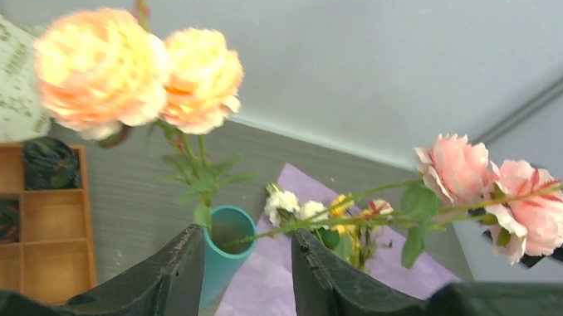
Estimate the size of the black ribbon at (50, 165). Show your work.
True span ~ 8.2 cm
Endpoints: (49, 137), (52, 188)
Span in the image = sqrt((52 - 49)**2 + (188 - 137)**2) = 51 px
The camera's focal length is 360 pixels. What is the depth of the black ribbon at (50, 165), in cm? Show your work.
Depth = focal length * true span / span in the image = 360 * 8.2 / 51 = 57.9 cm
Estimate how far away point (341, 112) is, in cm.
88.2
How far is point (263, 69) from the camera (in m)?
0.768
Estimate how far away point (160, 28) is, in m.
0.679
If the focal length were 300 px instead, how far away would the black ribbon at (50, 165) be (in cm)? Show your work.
Depth = focal length * true span / span in the image = 300 * 8.2 / 51 = 48.2 cm
